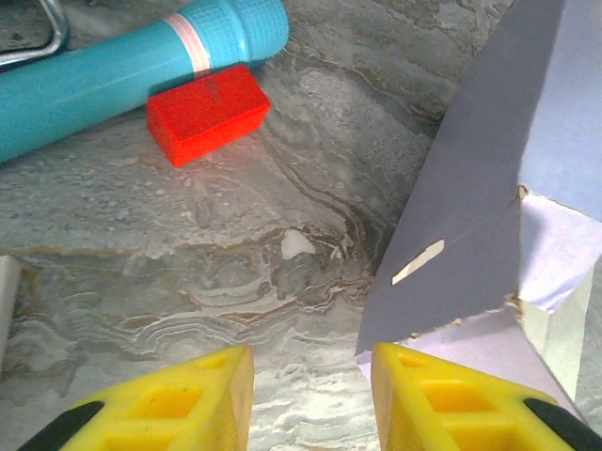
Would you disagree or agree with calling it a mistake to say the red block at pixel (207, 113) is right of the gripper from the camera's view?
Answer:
Agree.
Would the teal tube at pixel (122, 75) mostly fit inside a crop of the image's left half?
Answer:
Yes.
